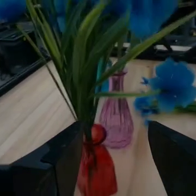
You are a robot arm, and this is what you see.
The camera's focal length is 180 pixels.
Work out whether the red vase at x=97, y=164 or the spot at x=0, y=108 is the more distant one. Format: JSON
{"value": "spot at x=0, y=108"}
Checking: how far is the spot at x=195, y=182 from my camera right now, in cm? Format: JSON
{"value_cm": 6.1}
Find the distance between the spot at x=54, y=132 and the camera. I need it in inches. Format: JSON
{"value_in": 14.6}
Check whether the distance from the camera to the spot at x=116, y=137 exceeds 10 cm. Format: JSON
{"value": true}
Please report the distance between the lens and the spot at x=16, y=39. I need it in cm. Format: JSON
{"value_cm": 214.1}
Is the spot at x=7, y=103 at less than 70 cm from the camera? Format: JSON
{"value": true}
